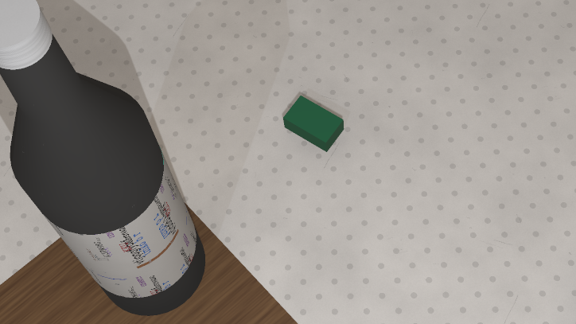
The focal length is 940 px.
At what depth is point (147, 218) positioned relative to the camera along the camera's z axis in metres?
0.530

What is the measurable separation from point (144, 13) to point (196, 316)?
262mm

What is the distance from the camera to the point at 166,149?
0.710 m

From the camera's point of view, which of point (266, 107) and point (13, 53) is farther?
point (266, 107)

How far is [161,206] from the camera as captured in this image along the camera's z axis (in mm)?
538

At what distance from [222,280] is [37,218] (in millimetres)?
148

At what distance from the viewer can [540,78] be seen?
0.712 m

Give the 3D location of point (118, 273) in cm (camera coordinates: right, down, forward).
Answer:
(-10.3, 6.8, 57.4)

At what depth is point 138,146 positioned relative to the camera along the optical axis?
1.607ft

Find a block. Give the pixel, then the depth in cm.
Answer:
(313, 123), 69.2 cm

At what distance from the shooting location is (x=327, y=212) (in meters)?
0.676

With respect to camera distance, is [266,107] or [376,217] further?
[266,107]

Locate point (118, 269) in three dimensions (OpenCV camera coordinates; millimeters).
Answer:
(-103, 65, 568)

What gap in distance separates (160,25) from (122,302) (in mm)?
243

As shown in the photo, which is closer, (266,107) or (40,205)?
(40,205)

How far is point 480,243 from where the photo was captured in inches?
25.86

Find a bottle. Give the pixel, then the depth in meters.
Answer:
(91,164), 0.471 meters

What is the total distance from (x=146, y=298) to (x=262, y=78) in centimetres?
20.5

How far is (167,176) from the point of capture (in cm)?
54.2
